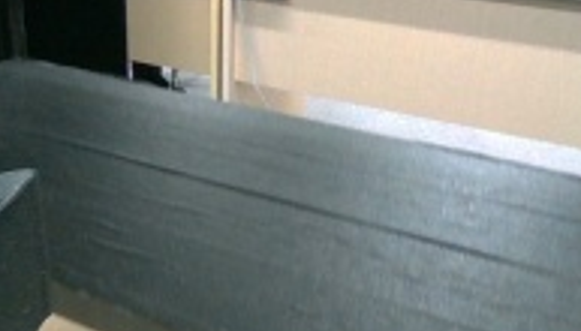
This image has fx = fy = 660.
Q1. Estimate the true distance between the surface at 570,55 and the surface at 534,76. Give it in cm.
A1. About 8 centimetres

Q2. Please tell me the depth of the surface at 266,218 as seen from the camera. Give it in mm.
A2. About 241 millimetres

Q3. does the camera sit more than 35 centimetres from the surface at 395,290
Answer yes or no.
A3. No

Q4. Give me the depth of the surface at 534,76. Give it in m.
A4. About 1.41 metres

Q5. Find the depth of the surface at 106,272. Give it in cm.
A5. About 20 centimetres

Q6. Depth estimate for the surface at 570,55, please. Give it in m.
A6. About 1.36 metres

